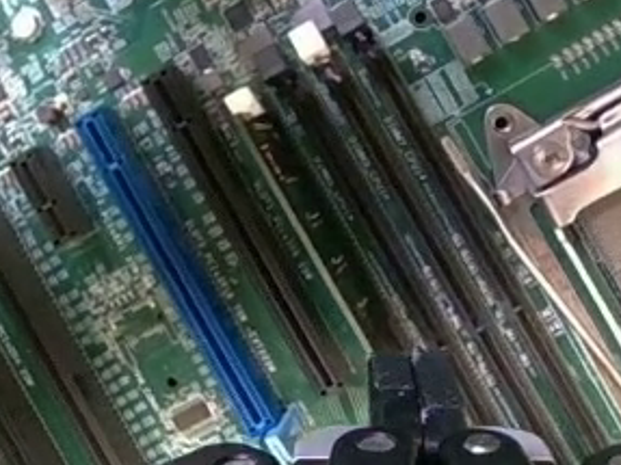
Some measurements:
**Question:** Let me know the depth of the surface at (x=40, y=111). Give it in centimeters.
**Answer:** That's 21.9 cm.

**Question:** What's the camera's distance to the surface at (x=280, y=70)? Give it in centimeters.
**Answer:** About 19.1 cm.

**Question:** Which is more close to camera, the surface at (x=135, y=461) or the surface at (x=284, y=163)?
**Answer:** The surface at (x=284, y=163) is the nearer one.

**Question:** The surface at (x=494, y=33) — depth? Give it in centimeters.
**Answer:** 19.9 cm from the camera.

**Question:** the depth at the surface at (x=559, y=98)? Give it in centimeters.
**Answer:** That's 20.1 cm.

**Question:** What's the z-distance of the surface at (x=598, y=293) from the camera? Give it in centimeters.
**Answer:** That's 20.0 cm.

